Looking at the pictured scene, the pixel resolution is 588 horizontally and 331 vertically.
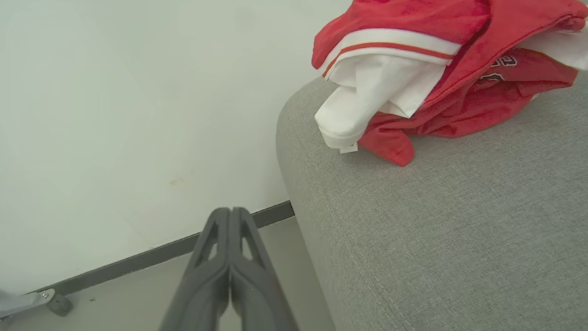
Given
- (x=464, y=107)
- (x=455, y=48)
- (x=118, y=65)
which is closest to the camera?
(x=455, y=48)

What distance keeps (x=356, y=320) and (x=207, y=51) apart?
499mm

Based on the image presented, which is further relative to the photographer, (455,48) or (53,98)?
(53,98)

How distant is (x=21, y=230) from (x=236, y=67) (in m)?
0.635

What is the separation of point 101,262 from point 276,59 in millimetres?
664

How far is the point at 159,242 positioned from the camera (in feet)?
2.609

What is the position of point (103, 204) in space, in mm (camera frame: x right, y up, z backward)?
(-434, -85, -707)

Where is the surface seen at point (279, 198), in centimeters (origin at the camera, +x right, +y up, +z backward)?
(-3.6, -7.9, -79.1)

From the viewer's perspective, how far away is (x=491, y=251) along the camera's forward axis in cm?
23.8

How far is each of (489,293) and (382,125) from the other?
6.03 inches

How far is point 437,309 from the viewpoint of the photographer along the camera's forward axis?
22.6cm

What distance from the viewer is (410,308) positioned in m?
0.236

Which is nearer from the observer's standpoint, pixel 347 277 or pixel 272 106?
pixel 347 277

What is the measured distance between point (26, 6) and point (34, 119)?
7.81 inches

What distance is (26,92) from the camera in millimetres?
556

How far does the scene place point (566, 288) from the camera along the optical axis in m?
0.206

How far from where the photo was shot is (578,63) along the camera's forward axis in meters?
0.267

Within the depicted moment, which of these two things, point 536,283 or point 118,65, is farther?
point 118,65

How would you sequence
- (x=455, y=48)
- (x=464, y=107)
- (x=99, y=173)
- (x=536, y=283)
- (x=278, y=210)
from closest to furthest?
(x=536, y=283), (x=455, y=48), (x=464, y=107), (x=99, y=173), (x=278, y=210)

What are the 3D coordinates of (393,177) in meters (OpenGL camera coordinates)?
(0.089, -0.012, -0.321)

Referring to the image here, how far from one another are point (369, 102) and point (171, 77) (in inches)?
17.09

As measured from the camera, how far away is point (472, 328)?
8.21 inches

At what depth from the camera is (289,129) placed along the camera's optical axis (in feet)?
1.740
